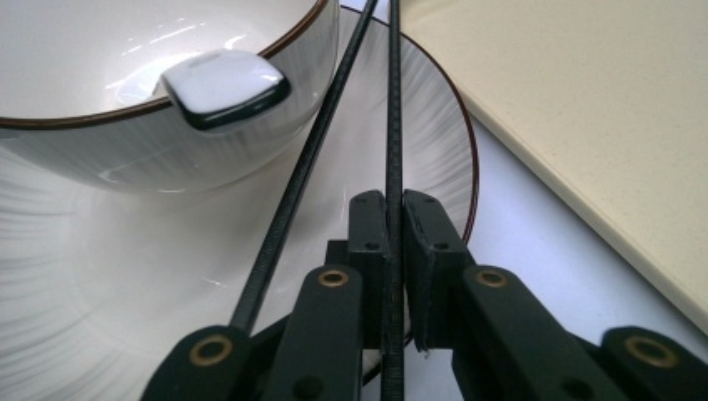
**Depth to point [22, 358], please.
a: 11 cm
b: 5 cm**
a

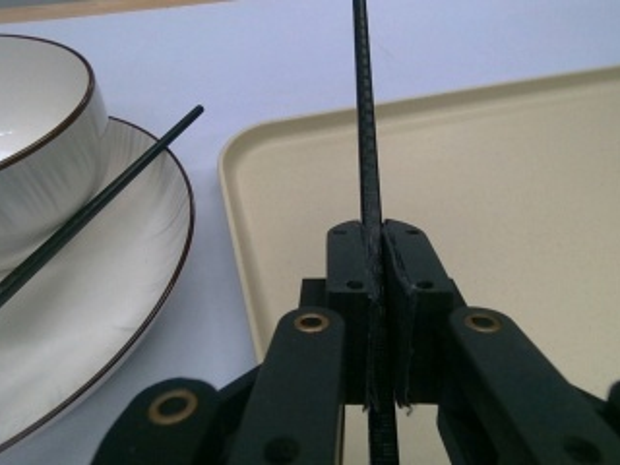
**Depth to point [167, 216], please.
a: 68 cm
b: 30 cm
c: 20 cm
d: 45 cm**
c

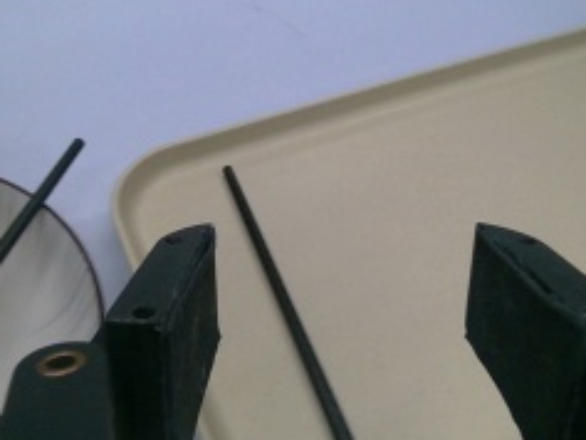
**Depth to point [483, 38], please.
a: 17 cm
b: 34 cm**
b

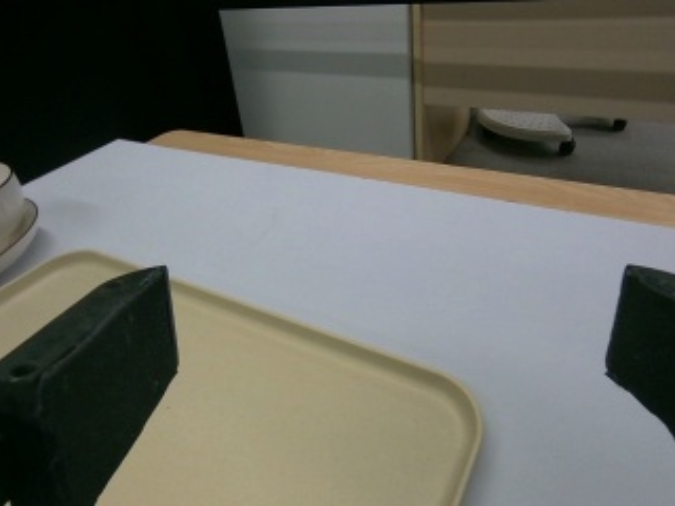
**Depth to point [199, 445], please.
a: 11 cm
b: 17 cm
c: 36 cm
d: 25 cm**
d

